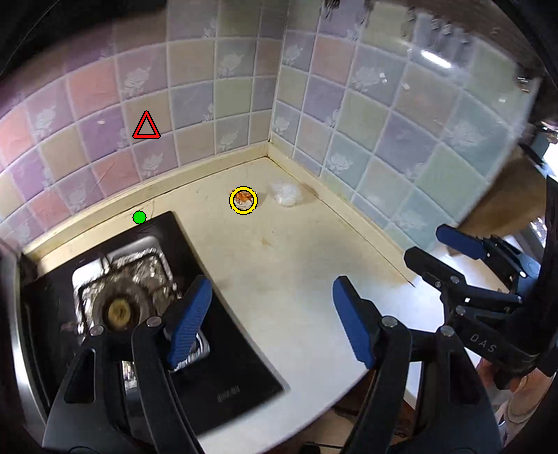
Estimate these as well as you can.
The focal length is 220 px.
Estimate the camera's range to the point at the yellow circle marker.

The depth of the point at the yellow circle marker is 18.8 inches.

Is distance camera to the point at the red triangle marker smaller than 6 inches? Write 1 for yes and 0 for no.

0

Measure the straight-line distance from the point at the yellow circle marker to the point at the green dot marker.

As the crow flies, the point at the yellow circle marker to the point at the green dot marker is 10.1 inches.

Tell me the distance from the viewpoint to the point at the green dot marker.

The point at the green dot marker sits 17.2 inches from the camera.

